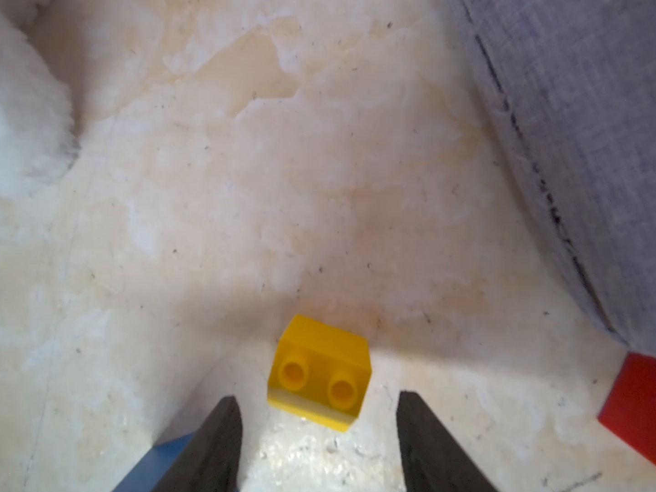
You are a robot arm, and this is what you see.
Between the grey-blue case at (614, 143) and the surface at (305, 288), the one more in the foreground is the grey-blue case at (614, 143).
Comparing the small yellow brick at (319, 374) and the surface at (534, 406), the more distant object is the surface at (534, 406).
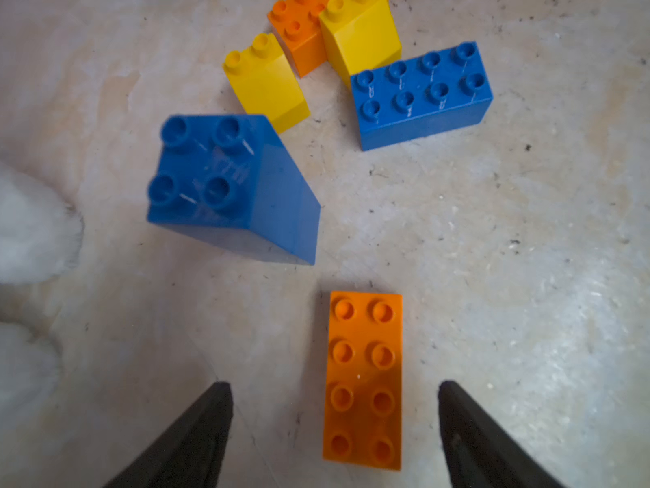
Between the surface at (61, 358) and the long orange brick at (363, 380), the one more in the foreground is the long orange brick at (363, 380).
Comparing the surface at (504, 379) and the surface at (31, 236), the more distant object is the surface at (31, 236).
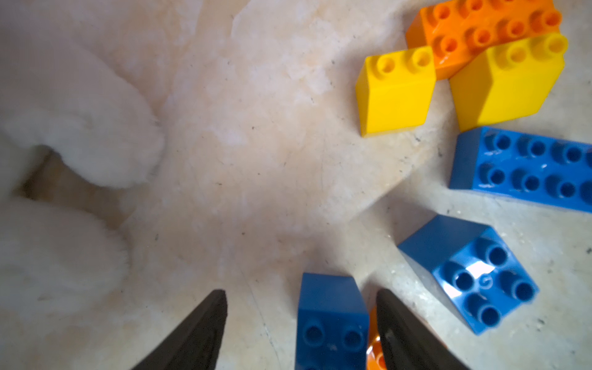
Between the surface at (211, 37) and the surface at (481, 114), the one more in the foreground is the surface at (481, 114).
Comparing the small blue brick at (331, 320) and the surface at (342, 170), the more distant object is the surface at (342, 170).
